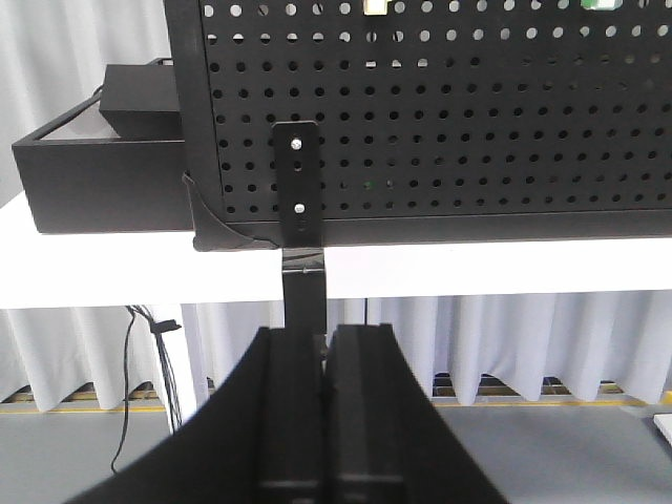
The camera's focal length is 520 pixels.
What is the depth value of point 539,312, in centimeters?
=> It's roughly 125.0 cm from the lens.
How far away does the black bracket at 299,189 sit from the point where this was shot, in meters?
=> Around 0.352 m.
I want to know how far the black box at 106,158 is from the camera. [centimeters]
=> Maybe 37.6 cm.
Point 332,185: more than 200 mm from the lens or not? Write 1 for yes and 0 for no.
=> 1
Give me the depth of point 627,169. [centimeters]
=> About 35.5 cm from the camera.
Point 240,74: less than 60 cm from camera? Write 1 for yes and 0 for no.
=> 1
